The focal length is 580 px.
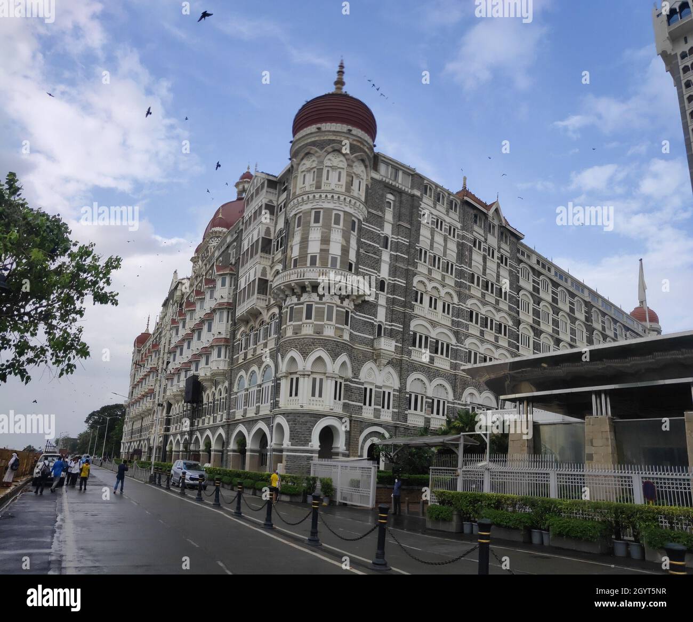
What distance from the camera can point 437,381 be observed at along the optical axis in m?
41.8

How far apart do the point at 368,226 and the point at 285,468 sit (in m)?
16.6

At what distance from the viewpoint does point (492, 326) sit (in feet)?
157

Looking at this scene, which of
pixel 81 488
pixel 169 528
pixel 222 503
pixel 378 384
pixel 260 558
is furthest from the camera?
pixel 378 384

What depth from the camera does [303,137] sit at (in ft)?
126

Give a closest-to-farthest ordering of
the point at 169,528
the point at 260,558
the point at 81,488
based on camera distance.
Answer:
the point at 260,558 < the point at 169,528 < the point at 81,488

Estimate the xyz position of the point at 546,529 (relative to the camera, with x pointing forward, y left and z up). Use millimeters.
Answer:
(16219, -5635, -6145)

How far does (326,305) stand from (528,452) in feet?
56.3

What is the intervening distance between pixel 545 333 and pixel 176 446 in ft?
128

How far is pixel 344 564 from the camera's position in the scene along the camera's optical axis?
10.7 metres

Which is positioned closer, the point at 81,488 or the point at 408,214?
the point at 81,488

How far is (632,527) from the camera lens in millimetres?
14484

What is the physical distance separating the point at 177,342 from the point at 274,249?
25.2 metres

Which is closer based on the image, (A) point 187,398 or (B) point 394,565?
(B) point 394,565

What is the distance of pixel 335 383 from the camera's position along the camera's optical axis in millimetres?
34875

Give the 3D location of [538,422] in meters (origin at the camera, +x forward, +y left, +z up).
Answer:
(22.02, -7.32, -4.25)

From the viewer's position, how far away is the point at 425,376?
134 feet

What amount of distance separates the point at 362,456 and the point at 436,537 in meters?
19.5

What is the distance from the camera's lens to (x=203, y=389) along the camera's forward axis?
52219 millimetres

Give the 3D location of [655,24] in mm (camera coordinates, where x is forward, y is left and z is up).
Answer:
(59406, -31907, 29489)

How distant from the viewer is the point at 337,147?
37.3 m

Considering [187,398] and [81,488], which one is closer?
[81,488]

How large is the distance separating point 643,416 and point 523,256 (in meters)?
33.2
